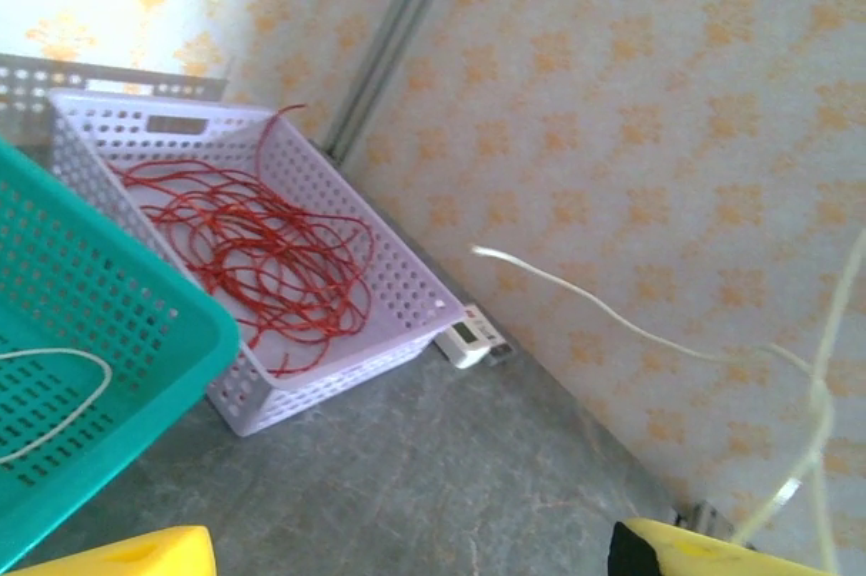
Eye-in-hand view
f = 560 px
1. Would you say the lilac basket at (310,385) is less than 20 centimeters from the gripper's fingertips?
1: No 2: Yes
1
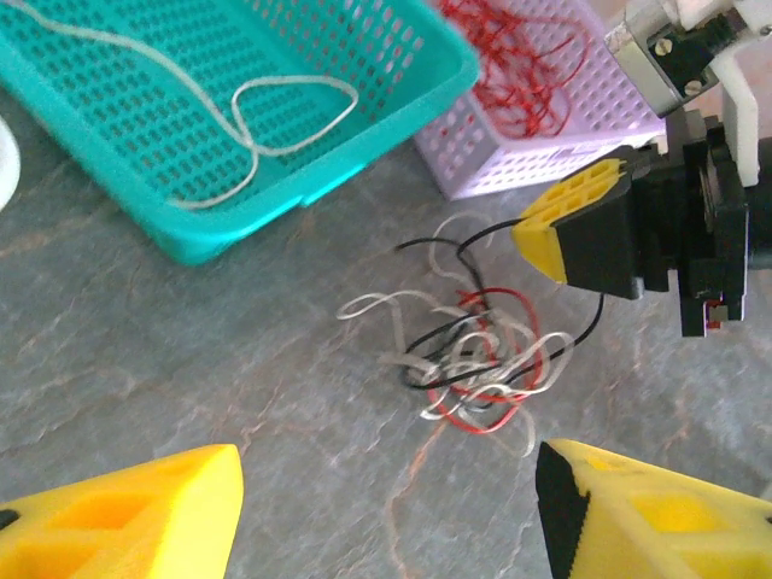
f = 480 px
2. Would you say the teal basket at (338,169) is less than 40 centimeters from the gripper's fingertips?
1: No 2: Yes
2
